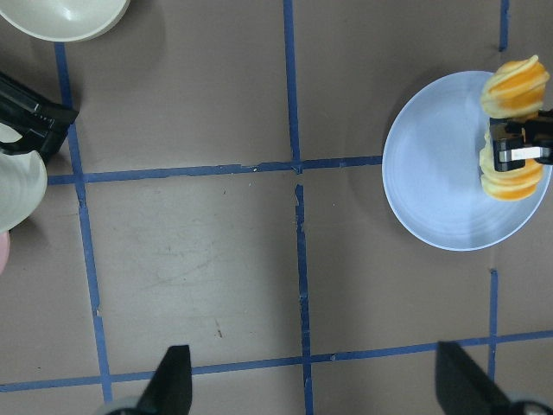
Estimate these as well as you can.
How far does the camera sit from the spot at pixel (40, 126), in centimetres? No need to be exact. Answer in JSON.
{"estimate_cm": 40}
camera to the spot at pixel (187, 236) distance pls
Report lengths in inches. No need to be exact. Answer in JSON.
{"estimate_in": 18}
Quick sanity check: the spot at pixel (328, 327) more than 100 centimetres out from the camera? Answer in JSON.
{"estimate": false}
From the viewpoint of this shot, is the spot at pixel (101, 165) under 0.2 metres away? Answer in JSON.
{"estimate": false}
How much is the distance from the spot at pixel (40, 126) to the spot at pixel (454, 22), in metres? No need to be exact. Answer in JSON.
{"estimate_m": 0.45}
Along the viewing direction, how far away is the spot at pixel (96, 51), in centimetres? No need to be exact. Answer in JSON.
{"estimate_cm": 42}
